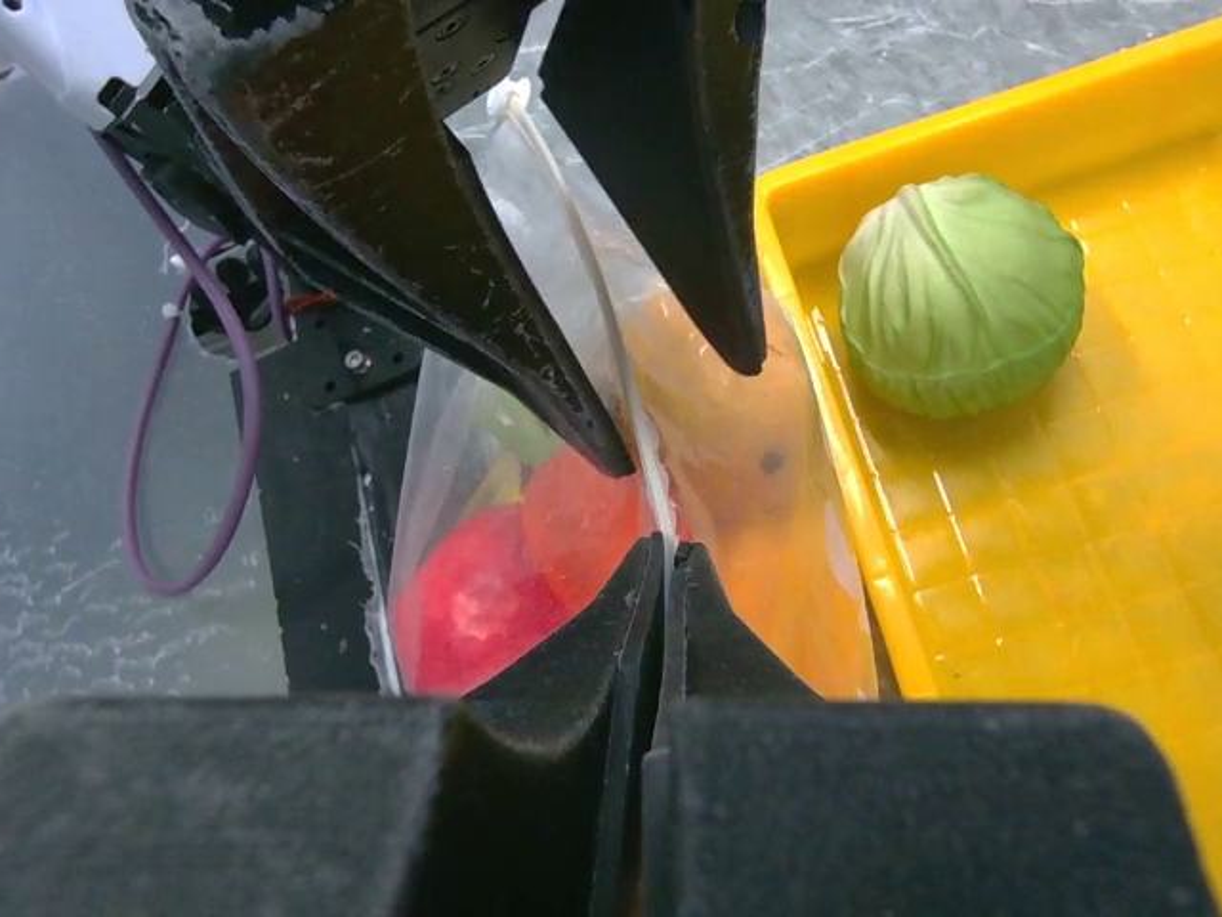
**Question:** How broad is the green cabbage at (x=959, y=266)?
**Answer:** Roughly 92 millimetres.

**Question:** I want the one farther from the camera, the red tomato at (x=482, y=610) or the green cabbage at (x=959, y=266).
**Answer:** I'd go with the green cabbage.

